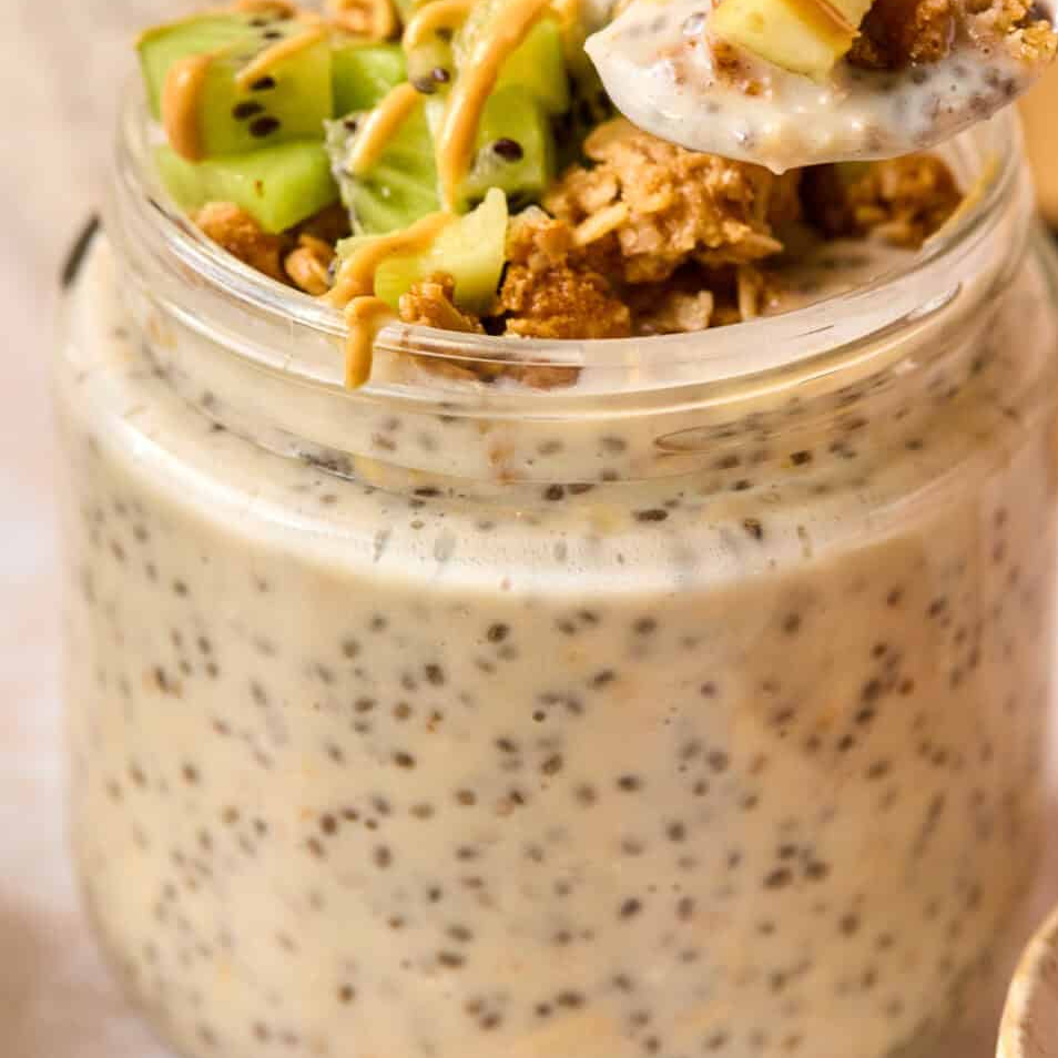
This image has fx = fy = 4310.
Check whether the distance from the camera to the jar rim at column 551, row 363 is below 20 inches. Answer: yes
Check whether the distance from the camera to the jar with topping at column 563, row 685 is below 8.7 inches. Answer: no
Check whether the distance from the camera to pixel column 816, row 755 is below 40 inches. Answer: yes
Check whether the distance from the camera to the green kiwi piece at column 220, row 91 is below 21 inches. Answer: yes
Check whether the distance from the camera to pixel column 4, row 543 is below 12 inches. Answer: no
